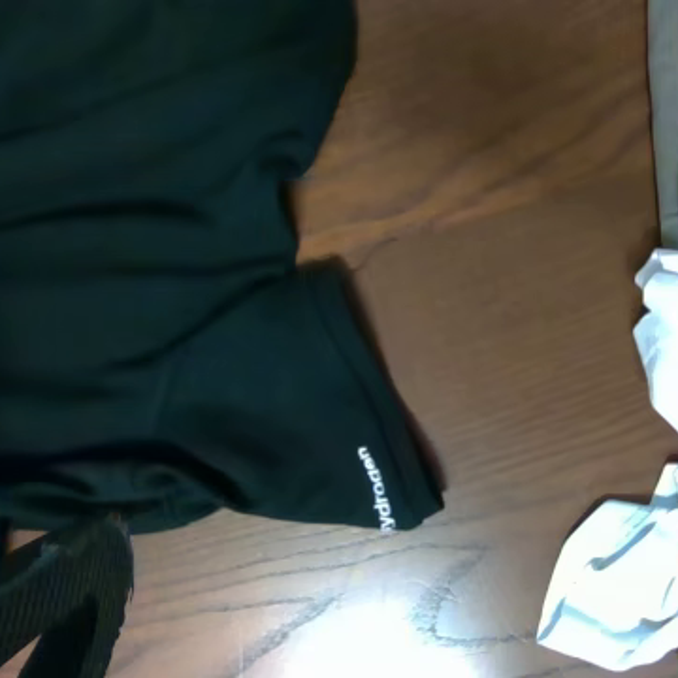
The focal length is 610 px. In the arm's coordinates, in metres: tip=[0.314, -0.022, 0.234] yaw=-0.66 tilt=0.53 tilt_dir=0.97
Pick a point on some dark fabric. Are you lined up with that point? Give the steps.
Dark fabric: at (127, 370)
Spot straight below the gripper: (446, 442)
Offset right in the image ~ -0.182 m
Offset up in the image ~ 0.039 m
Image right, in the arm's axes = (cos(yaw), sin(yaw)) = (cos(-0.66), sin(-0.66)) = (0.790, -0.613)
Image up, in the arm's axes = (-sin(yaw), cos(yaw)) = (0.613, 0.790)
Move = offset right * image right + offset up * image up = -0.182 * (0.790, -0.613) + 0.039 * (0.613, 0.790) = (-0.120, 0.142) m
Goal = tip + move = (0.314, -0.022) + (-0.120, 0.142) = (0.194, 0.120) m
Distance to move = sqrt((-0.120)**2 + 0.142**2) = 0.186 m
Lined up (within 0.02 m)? 0.186 >= 0.02, so no
